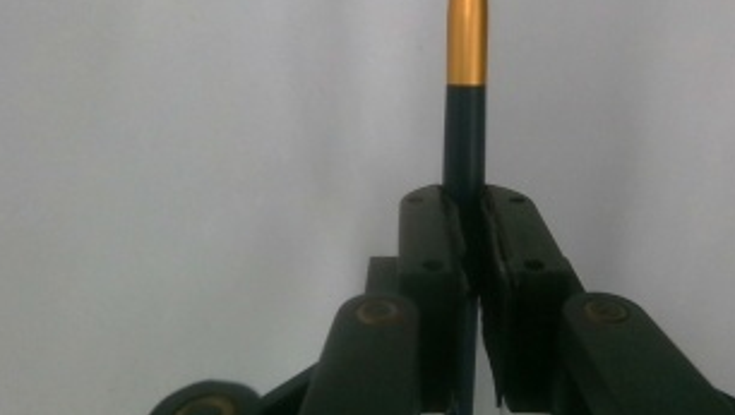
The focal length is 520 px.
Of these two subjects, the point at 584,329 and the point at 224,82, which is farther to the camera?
the point at 224,82

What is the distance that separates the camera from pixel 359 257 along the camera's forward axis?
140 mm

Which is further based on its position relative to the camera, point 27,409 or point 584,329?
point 27,409

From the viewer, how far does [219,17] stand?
13.6 cm

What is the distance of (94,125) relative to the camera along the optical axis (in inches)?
5.42

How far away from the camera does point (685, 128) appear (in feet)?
0.454

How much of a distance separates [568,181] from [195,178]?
9.9 cm

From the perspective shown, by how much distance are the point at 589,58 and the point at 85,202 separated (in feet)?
0.453

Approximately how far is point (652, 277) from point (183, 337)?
0.129 m

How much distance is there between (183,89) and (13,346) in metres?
0.079

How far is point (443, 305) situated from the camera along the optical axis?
0.228 feet

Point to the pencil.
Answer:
(462, 53)

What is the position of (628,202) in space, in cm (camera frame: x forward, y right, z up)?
(14.0, 7.3, 0.1)

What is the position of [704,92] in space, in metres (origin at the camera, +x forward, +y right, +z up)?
(0.138, 0.095, 0.033)

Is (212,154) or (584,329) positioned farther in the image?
(212,154)

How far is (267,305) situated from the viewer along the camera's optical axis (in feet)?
0.462

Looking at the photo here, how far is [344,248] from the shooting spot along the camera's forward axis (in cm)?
14.0

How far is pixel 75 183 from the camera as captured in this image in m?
0.139
